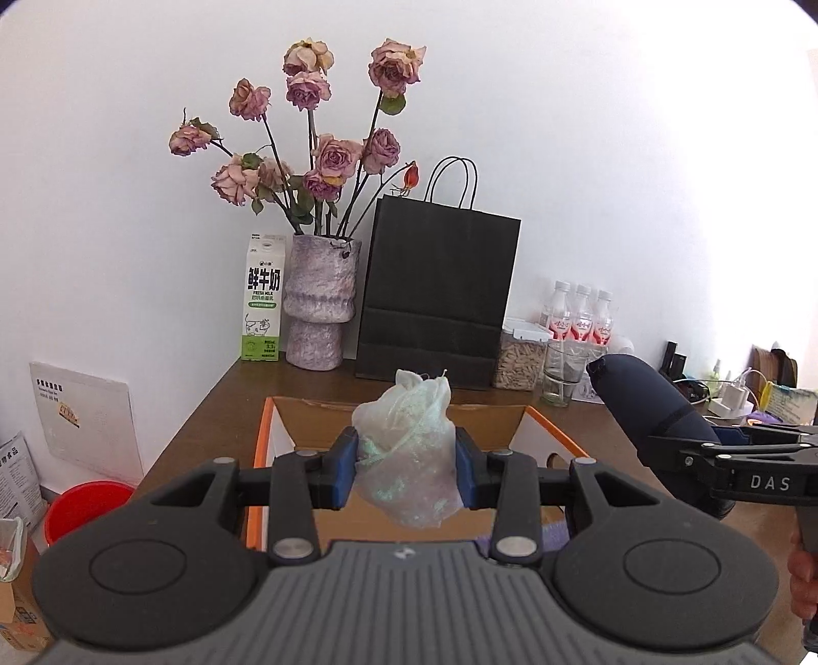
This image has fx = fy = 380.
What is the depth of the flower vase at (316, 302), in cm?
68.5
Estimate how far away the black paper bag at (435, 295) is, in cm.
67.4
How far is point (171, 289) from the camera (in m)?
0.722
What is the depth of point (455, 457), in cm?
12.9
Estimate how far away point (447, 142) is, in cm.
69.8
